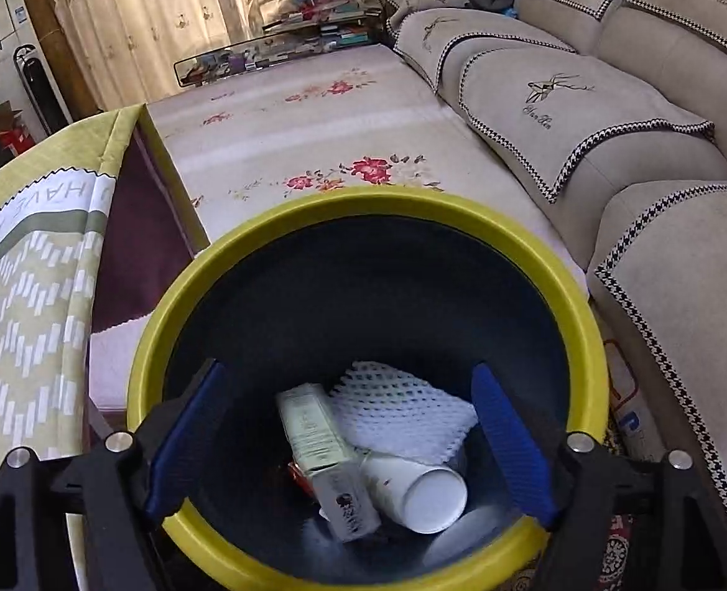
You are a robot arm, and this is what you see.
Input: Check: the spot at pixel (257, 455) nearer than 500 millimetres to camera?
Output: yes
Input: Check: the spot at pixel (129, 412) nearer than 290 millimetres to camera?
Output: yes
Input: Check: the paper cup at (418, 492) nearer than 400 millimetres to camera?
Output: yes
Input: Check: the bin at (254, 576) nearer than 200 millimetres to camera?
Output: yes
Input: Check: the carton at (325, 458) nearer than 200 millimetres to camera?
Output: no
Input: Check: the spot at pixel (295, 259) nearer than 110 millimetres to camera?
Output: no
